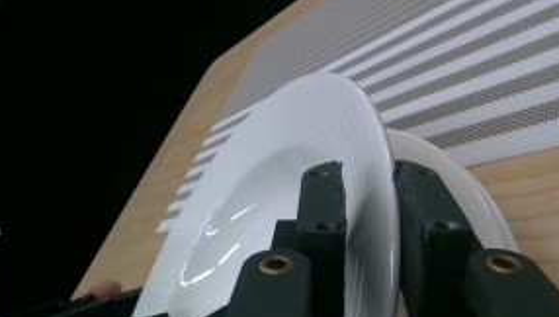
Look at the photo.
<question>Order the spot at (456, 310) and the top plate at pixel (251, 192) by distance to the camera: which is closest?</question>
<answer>The spot at (456, 310) sits closer.</answer>
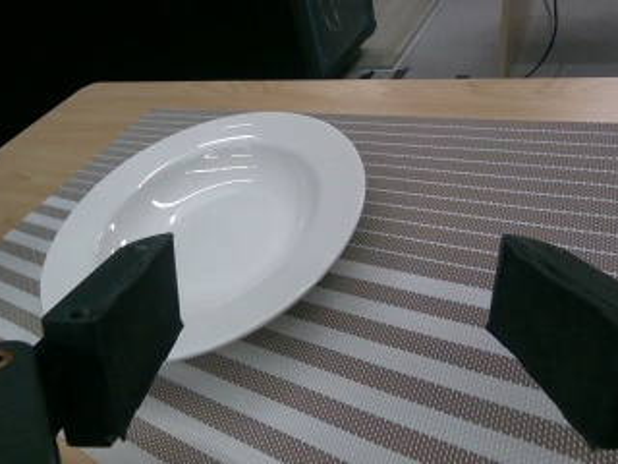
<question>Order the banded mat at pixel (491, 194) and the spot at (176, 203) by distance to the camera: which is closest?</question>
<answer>The banded mat at pixel (491, 194) sits closer.</answer>
